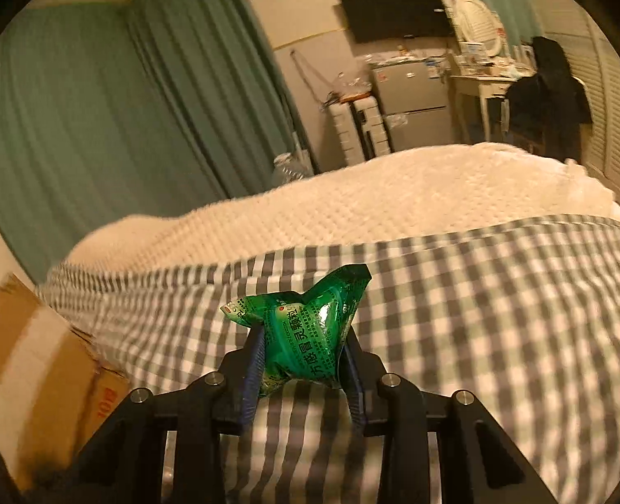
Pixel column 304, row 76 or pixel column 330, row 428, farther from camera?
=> pixel column 304, row 76
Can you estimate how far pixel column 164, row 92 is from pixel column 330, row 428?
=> 227 centimeters
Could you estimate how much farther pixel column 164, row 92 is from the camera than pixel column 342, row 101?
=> 25 centimeters
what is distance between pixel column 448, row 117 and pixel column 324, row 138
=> 90 centimeters
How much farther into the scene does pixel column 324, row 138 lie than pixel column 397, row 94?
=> 58 centimeters
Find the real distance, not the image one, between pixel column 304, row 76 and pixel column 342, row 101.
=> 49 centimeters
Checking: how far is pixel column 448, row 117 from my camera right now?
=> 122 centimeters
